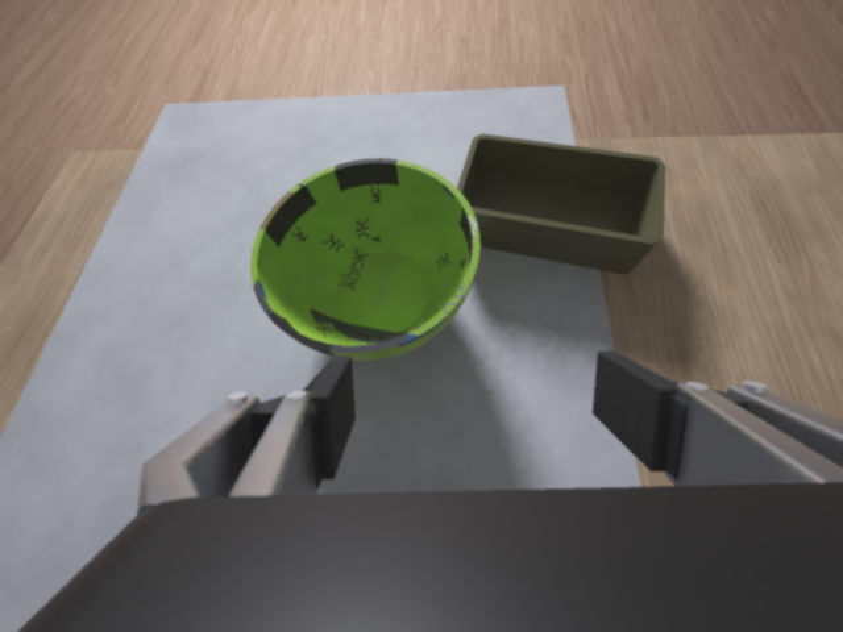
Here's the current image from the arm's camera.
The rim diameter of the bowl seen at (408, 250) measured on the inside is 0.12 m.
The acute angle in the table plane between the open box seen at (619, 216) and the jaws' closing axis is 17°.
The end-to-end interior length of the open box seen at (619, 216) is 0.12 m.
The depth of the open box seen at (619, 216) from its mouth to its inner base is 0.03 m.
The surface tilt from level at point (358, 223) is 56°.
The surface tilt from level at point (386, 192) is 73°.
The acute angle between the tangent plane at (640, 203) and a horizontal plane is 88°.
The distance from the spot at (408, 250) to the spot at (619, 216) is 0.16 m.
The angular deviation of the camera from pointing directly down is 24°.
